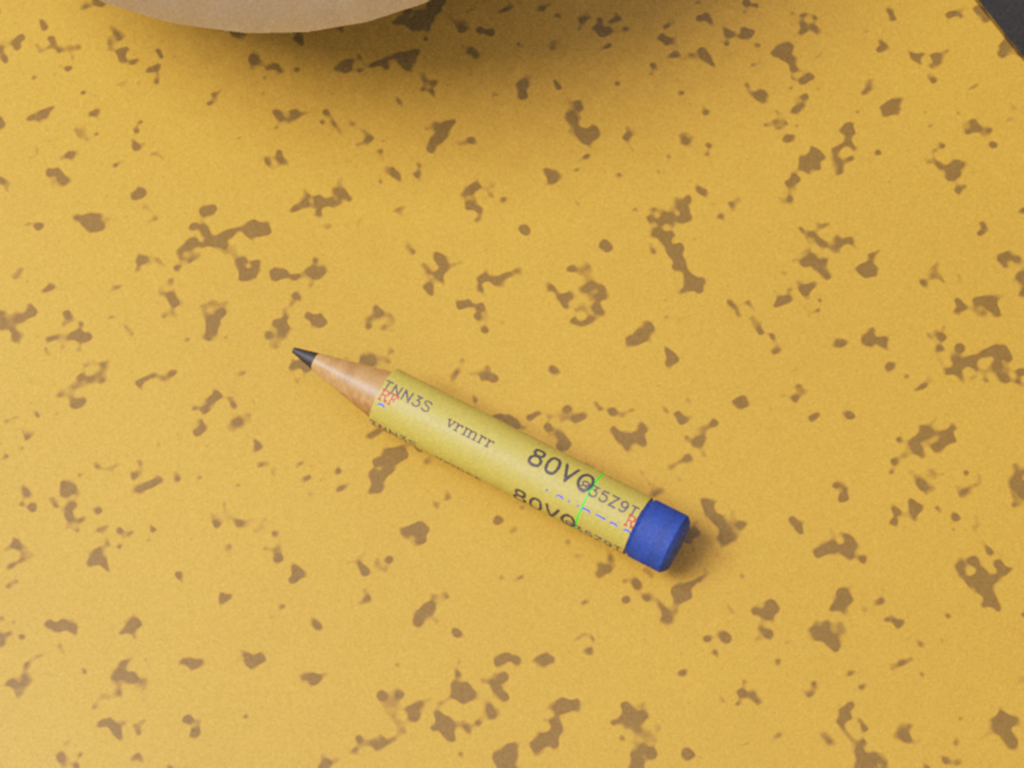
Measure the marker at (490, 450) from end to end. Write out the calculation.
Actual span ≈ 10.1 cm
Endpoints: (292, 350), (680, 547)
Span in pixels = √((680 − 292)² + (547 − 350)²) = 435 px
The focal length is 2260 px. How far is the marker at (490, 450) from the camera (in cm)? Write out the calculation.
Depth = focal length × actual span / span in pixels = 2260 × 10.1 / 435 = 52.5 cm
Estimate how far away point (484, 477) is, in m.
0.506
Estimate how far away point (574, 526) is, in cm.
50.2
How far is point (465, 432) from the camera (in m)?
0.505
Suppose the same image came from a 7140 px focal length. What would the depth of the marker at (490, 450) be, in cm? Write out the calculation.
Depth = focal length × actual span / span in pixels = 7140 × 10.1 / 435 = 165.8 cm
